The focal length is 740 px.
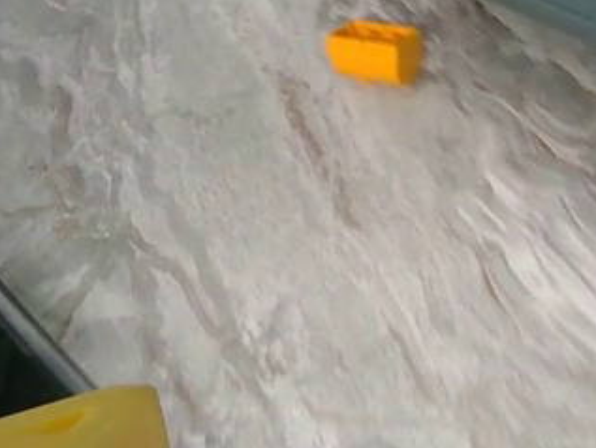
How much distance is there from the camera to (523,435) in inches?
13.87

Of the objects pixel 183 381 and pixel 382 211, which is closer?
pixel 382 211

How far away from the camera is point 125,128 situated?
52.4 centimetres

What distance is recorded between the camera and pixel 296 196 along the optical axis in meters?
0.446

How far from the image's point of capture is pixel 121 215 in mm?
504

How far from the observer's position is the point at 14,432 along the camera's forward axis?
0.283 feet

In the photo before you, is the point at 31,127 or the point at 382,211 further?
the point at 31,127

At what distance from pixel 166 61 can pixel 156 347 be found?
0.643 ft

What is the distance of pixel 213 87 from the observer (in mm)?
500

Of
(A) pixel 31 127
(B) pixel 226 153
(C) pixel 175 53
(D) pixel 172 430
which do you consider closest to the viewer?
(D) pixel 172 430

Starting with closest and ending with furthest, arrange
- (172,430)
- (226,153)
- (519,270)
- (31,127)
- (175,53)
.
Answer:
1. (519,270)
2. (172,430)
3. (226,153)
4. (175,53)
5. (31,127)

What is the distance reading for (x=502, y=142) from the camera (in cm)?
39.4

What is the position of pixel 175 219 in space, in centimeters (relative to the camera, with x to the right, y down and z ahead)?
(-7.5, -0.4, 48.3)

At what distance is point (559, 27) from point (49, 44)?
1.296 ft

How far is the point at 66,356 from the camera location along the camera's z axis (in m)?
0.493

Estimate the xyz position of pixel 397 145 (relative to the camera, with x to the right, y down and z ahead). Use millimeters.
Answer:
(58, -45, 424)

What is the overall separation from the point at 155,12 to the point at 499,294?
0.330 m

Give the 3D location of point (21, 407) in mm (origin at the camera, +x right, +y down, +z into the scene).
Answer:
(-161, 107, 483)

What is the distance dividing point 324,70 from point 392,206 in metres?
0.105

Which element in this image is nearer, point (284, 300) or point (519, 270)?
point (519, 270)

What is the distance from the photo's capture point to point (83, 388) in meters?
0.478

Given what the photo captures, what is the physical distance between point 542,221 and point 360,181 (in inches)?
4.31

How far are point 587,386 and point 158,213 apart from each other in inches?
11.09
